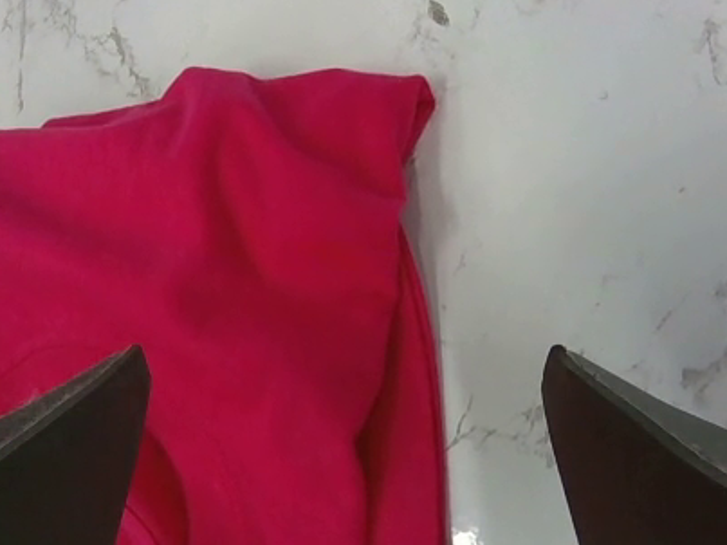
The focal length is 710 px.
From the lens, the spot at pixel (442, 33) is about 0.25 m away.
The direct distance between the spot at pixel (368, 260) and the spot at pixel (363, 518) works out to 0.08 m.
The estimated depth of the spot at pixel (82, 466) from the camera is 0.11 m.
